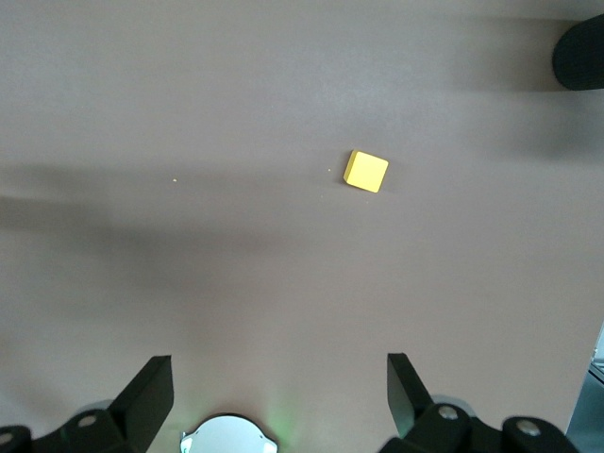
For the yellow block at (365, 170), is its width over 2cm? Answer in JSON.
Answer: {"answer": true}
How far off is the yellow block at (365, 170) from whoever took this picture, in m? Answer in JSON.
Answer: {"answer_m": 0.539}
